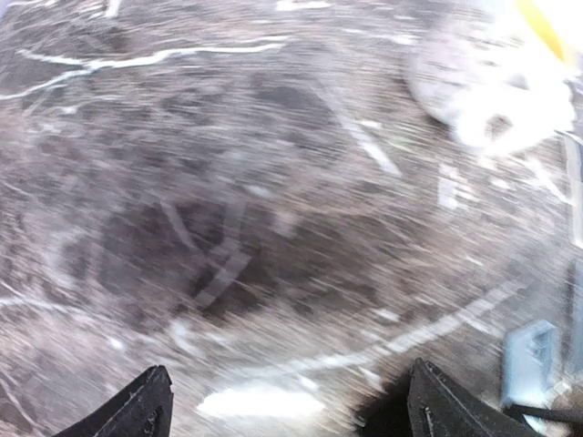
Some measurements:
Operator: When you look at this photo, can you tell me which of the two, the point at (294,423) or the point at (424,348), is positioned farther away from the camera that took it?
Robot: the point at (424,348)
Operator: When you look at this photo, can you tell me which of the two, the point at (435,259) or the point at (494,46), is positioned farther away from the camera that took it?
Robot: the point at (435,259)
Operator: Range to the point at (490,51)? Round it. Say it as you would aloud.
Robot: fifteen centimetres
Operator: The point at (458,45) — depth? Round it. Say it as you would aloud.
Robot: seventeen centimetres
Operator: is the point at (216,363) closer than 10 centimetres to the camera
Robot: no
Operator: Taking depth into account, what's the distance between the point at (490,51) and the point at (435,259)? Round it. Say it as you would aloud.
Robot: fifteen centimetres
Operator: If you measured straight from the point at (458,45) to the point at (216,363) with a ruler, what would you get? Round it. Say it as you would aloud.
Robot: twenty-six centimetres
